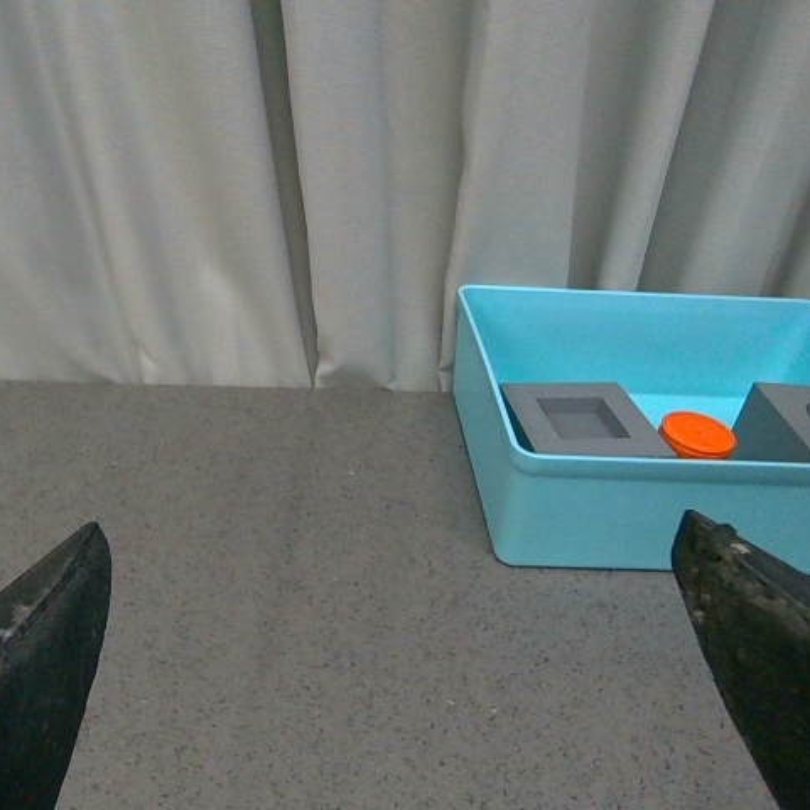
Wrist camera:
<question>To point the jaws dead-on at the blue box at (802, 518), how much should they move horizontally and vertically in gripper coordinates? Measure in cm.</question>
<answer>right: 29.2 centimetres / down: 19.4 centimetres</answer>
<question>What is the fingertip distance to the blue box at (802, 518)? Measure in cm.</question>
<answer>43.0 centimetres</answer>
